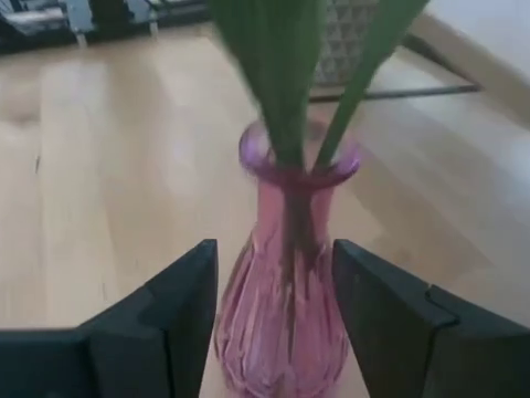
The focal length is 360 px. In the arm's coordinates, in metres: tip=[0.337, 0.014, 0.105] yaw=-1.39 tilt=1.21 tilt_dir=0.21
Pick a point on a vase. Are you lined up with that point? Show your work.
Vase: pixel (281, 337)
Going straight down, the gripper lands at: (280, 328)
Error right in the image ≈ 0.000 m
Error up in the image ≈ 0.001 m
Image right, in the arm's axes = (cos(yaw), sin(yaw)) = (cos(-1.39), sin(-1.39)) = (0.180, -0.984)
Image up, in the arm's axes = (-sin(yaw), cos(yaw)) = (0.984, 0.180)
Move = error right * image right + error up * image up = 0.000 * (0.180, -0.984) + 0.001 * (0.984, 0.180) = (0.001, 0.000) m
Target = tip + move = (0.337, 0.014) + (0.001, 0.000) = (0.338, 0.014) m
Length of the move = sqrt(0.001^2 + 0.000^2) = 0.001 m
Lined up (within 0.02 m)? 0.001 < 0.02, so yes
